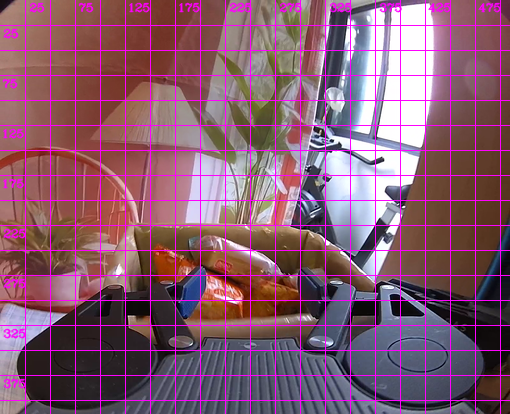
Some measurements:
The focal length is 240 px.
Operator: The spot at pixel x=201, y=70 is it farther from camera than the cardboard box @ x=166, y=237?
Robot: Yes.
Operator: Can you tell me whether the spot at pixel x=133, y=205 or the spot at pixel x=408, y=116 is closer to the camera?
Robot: The spot at pixel x=133, y=205.
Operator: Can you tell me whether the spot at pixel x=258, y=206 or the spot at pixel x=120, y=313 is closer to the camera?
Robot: The spot at pixel x=120, y=313.
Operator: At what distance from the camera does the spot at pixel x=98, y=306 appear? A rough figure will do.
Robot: ~7 centimeters.
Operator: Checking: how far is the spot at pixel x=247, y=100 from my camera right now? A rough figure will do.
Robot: ~52 centimeters.
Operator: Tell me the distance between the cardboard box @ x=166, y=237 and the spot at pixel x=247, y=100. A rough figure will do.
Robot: ~38 centimeters.
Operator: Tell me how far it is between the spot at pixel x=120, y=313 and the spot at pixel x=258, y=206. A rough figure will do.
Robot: ~59 centimeters.
